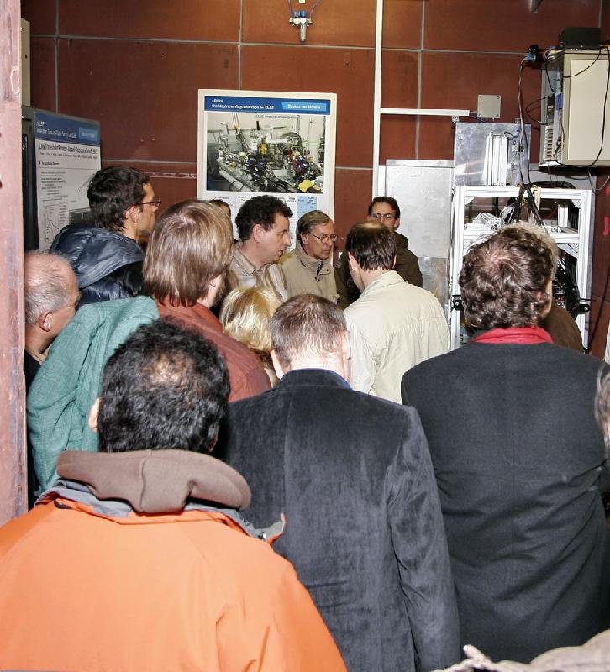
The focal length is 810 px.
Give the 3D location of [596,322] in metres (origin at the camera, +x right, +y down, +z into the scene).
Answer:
(2.19, -0.10, 6.12)

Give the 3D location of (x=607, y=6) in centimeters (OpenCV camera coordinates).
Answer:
(234, -255, 630)

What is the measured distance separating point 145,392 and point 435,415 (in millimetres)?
881

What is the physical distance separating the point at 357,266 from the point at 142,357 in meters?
2.03

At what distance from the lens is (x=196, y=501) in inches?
44.4

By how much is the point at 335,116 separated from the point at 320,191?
0.62 metres

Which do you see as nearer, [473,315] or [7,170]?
[7,170]

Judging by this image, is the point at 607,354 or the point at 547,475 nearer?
the point at 547,475

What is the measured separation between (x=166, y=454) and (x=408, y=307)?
205 cm

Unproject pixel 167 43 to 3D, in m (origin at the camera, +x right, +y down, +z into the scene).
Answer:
(-1.11, -2.36, 6.57)

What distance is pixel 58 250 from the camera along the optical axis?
2.99 metres

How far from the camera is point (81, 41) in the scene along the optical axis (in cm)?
657

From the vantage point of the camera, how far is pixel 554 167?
6.40 metres

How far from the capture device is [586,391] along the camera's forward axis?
1.79 metres

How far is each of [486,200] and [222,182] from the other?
2.15 m

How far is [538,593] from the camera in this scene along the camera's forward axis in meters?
1.81

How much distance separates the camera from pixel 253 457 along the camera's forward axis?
1.70 m

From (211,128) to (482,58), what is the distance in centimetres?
226

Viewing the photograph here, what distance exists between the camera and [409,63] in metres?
6.57

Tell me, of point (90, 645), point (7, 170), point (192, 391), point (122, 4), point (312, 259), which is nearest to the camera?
point (90, 645)

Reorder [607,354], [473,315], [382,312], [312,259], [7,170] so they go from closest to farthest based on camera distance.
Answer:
[7,170] → [473,315] → [382,312] → [607,354] → [312,259]

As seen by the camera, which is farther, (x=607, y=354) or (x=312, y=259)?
(x=312, y=259)

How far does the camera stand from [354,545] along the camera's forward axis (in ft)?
5.41
